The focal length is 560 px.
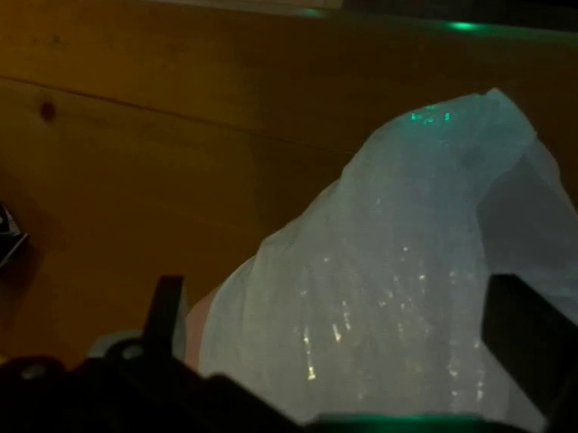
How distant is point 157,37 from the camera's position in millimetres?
420

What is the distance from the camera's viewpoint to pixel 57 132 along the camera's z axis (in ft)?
1.598

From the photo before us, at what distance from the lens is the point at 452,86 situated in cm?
34.0

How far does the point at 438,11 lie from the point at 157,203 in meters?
0.902

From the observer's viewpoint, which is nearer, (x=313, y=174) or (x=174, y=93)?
(x=313, y=174)

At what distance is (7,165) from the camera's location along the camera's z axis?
0.526 m

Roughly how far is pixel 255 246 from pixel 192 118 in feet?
0.357

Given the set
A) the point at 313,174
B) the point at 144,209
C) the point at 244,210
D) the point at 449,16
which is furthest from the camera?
the point at 449,16

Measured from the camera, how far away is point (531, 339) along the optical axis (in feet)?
0.464

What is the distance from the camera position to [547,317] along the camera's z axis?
0.451ft

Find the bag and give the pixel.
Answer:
[389, 235]

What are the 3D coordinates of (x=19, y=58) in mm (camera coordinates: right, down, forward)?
(-246, -144, 489)

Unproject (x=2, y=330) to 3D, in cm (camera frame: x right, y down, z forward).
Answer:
(-31.5, 12.6, 58.5)

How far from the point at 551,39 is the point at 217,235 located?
10.00 inches

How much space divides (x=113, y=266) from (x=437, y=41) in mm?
324

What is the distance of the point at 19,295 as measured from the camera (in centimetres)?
56.0

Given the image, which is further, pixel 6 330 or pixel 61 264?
pixel 6 330

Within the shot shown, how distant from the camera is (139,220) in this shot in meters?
0.467
